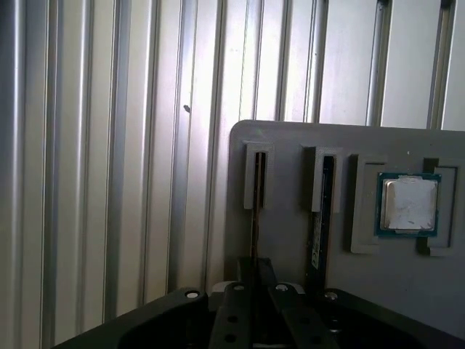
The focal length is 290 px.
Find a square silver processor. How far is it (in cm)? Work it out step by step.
Position in the image: (409, 195)
Edges: (407, 231), (410, 176)
Span in pixels = √((410 − 407)² + (231 − 176)²) = 55 px
Actual span ≈ 3.2 cm
Depth = focal length × actual span ÷ span in pixels = 290 × 3.2 ÷ 55 = 16.9 cm
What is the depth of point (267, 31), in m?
0.17
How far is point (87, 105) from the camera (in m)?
0.17
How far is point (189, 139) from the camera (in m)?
0.17
